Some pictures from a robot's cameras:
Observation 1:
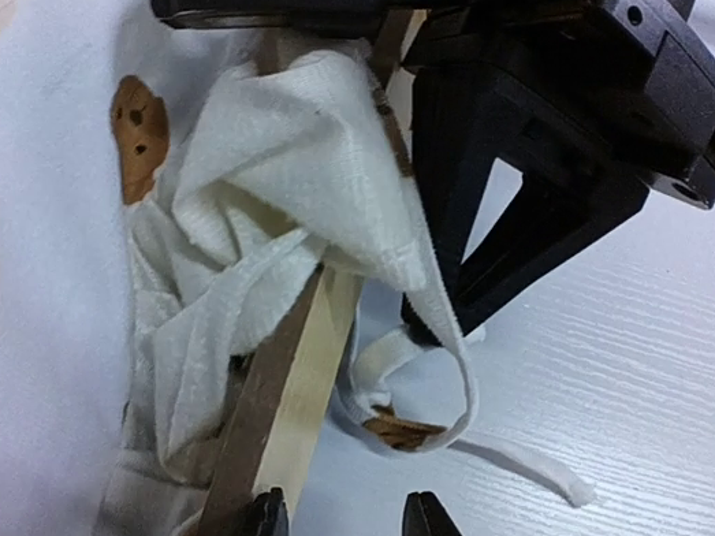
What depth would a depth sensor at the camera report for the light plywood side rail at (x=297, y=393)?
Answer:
10.6 cm.
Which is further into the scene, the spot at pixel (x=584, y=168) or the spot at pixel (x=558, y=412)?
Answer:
The spot at pixel (x=558, y=412).
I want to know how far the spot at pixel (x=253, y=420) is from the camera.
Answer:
9.6 cm.
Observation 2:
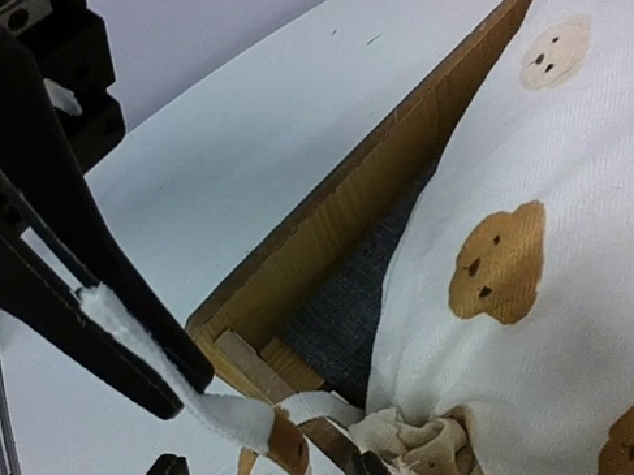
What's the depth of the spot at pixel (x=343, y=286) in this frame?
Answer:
19.3 cm.
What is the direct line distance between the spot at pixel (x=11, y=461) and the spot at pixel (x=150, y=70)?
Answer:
46.4 cm.
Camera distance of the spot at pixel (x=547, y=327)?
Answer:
10.8 cm.
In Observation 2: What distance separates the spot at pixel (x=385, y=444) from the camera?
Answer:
13.0 cm.
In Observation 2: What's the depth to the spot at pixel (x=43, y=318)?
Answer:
6.8 cm.
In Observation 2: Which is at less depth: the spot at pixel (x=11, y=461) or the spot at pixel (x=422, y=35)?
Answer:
The spot at pixel (x=11, y=461).
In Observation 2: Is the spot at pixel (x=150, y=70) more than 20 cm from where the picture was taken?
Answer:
Yes.
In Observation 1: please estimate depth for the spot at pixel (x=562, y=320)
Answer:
20.3 cm.
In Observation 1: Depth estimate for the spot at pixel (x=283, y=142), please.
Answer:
9.5 cm.
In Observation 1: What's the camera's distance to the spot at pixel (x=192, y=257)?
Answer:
11.1 cm.
